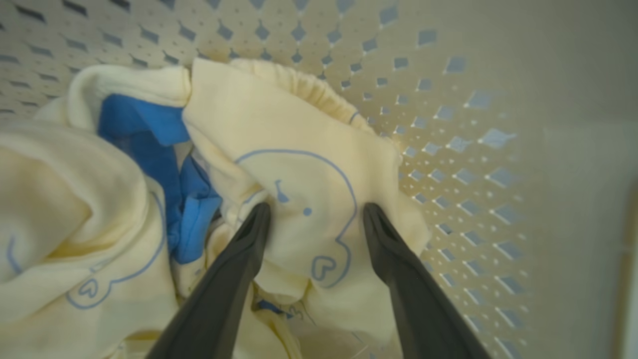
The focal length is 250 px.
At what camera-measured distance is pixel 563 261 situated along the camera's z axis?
18.9 centimetres

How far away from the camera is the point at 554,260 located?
0.188m

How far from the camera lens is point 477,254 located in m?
0.183

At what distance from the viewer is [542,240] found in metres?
0.186

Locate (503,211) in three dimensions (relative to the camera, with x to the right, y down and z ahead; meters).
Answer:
(0.139, 0.028, 0.182)

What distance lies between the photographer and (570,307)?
19.1cm

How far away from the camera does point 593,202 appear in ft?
0.618

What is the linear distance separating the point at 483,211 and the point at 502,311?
83 millimetres

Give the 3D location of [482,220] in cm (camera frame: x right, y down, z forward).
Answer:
(12.2, 3.5, 18.2)

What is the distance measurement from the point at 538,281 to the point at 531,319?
0.031m

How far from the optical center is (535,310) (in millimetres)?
188

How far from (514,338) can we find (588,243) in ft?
0.325

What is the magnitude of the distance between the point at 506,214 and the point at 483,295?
0.065m

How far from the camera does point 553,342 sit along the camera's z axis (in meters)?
0.191

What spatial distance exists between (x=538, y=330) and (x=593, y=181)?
128 millimetres

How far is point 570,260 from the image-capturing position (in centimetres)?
18.9

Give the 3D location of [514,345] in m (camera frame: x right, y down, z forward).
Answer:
(0.157, 0.138, 0.188)
